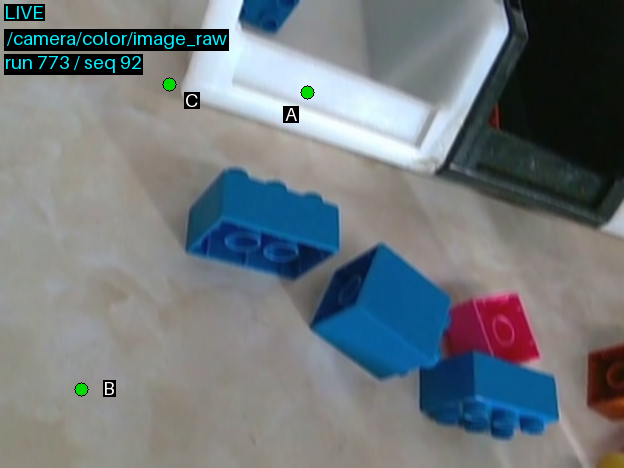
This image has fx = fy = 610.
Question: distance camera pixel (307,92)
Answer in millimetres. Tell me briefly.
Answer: About 241 millimetres.

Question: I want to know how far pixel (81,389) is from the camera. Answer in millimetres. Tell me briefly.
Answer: Approximately 185 millimetres.

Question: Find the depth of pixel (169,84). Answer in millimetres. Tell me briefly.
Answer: Around 252 millimetres.

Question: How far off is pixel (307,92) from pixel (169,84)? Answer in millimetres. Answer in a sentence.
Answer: My estimate is 58 millimetres.

